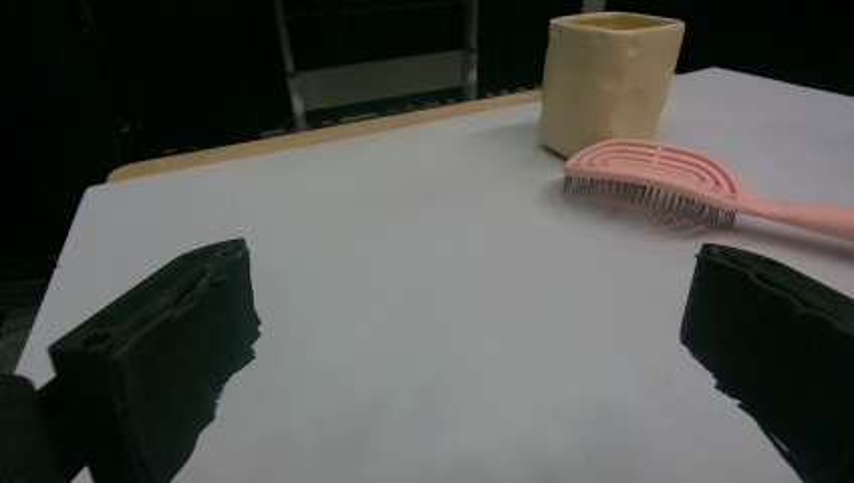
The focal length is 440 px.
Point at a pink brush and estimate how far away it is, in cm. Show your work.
Location: (657, 176)
Edges: (702, 229), (718, 164)
Size in pixels = sqrt((718 - 702)^2 + (229 - 164)^2) = 67 px
Physical size ≈ 4.8 cm
Distance from the camera = focal length * physical size / size in pixels = 440 * 4.8 / 67 = 31.5 cm
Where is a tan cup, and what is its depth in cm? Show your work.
Location: (613, 55)
Edges: (545, 78), (667, 93)
Size in pixels = sqrt((667 - 545)^2 + (93 - 78)^2) = 123 px
Physical size ≈ 9.8 cm
Distance from the camera = focal length * physical size / size in pixels = 440 * 9.8 / 123 = 35.1 cm
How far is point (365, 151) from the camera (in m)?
0.424
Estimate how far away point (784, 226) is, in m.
0.299
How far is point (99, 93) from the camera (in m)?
1.074
